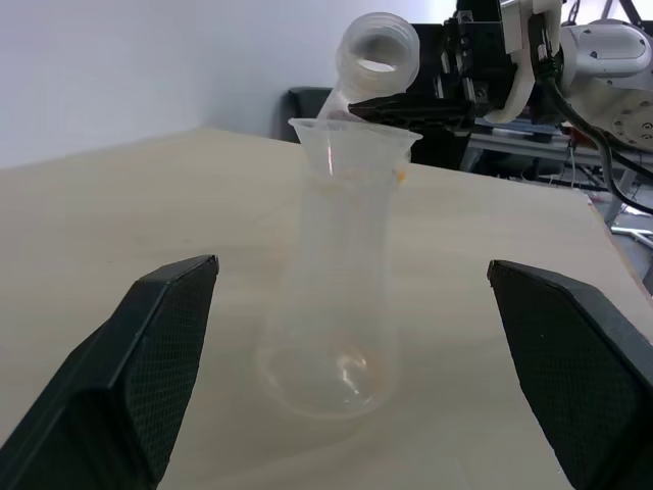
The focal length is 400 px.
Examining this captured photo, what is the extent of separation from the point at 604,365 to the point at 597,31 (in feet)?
0.881

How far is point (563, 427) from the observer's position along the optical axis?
2.76 inches

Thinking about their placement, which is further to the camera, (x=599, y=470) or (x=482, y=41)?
(x=482, y=41)

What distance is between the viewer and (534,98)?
9.68 inches

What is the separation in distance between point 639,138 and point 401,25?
17.4 centimetres

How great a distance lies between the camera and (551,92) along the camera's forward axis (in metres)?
0.235

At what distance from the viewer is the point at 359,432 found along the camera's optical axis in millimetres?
208

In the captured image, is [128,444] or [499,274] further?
[499,274]

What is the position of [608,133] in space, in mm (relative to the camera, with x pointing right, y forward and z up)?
(193, 270, 78)

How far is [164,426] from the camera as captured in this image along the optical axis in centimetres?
6.9

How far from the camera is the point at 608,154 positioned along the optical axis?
10.88 inches

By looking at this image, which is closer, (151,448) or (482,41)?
(151,448)

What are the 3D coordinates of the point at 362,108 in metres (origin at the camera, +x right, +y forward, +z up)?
(0.021, 0.236, 0.082)

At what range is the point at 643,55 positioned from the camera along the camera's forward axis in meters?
0.242

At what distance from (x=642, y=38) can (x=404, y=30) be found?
0.507ft

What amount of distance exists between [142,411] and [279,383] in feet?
0.578

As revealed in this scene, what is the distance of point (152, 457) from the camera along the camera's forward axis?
65 mm

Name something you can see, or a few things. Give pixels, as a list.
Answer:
- clear funnel (355, 134)
